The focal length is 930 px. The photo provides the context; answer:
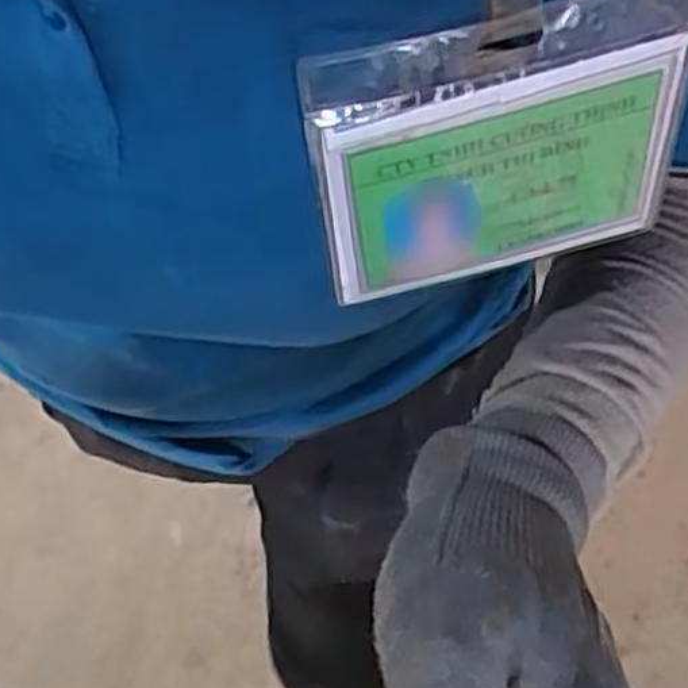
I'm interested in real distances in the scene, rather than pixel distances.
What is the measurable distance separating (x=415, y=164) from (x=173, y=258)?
0.075m

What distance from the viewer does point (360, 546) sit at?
1.960 feet

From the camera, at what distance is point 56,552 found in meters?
1.327

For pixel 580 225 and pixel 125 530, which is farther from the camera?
pixel 125 530

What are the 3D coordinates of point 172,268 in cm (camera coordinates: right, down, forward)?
(-4.9, -2.1, 27.0)

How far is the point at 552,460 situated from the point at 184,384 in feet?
0.574

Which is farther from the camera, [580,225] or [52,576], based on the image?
[52,576]

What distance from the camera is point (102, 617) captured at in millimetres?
1294

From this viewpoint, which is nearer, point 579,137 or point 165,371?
point 579,137

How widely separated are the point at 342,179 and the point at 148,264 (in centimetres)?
6.5

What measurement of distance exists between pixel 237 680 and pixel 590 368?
1.076 meters

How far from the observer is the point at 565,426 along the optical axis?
0.261m

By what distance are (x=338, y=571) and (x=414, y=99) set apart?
1.606 feet

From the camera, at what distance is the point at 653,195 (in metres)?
0.277

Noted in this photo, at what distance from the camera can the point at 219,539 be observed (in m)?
1.307

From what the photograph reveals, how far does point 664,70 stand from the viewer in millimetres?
244

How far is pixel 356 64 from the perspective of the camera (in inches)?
8.78

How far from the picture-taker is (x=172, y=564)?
1.309 metres

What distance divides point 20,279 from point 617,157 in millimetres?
171

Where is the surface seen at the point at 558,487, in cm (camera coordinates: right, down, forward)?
(5.8, 3.9, 24.7)

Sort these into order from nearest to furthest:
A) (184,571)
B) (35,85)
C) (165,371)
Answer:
(35,85) → (165,371) → (184,571)

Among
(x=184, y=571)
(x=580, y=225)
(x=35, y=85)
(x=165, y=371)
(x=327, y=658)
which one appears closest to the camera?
(x=35, y=85)

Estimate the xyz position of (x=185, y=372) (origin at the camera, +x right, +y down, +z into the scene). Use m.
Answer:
(-0.063, 0.012, 0.373)
